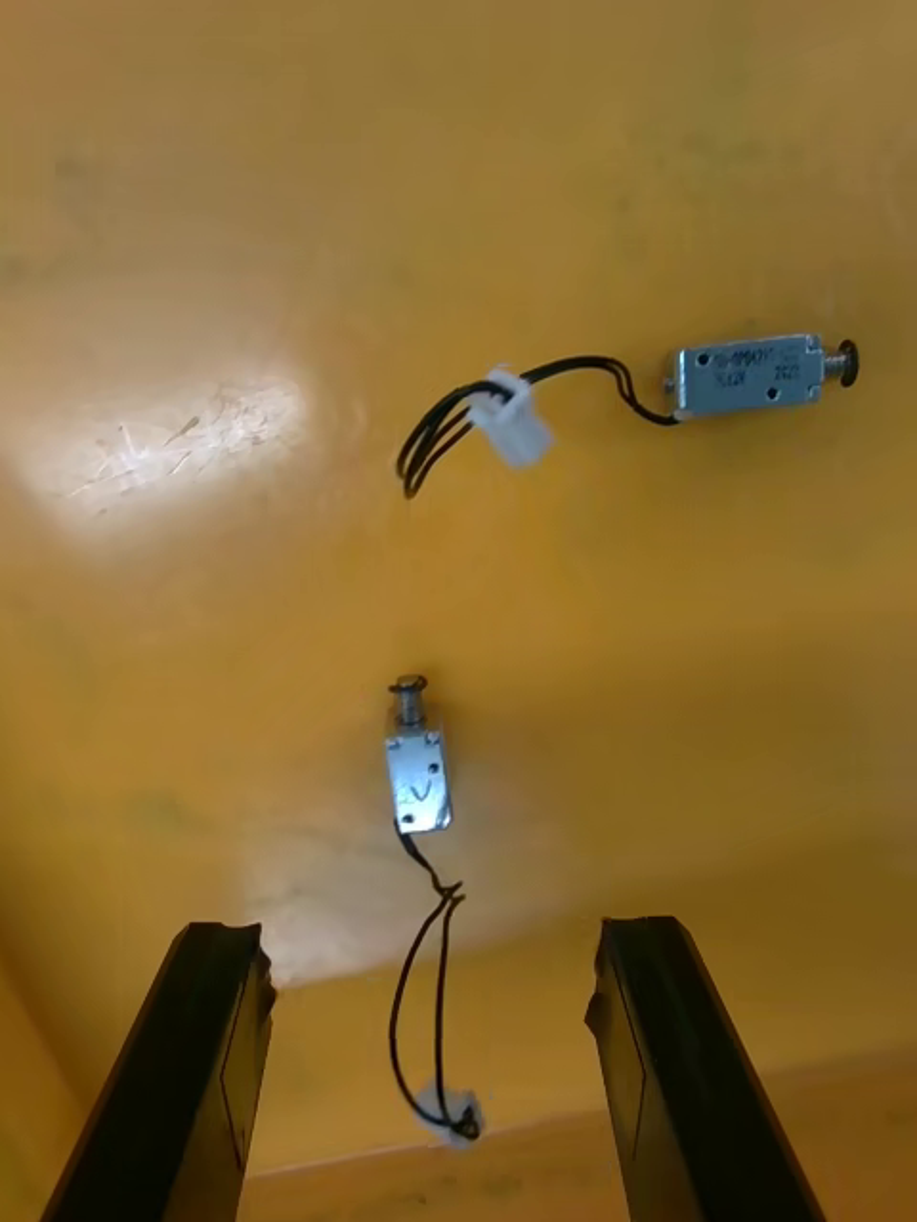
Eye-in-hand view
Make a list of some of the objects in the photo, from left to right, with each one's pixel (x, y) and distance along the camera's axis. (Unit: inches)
1. silver metal solenoid: [415, 751], 5.2 in
2. silver metal solenoid: [791, 369], 4.3 in

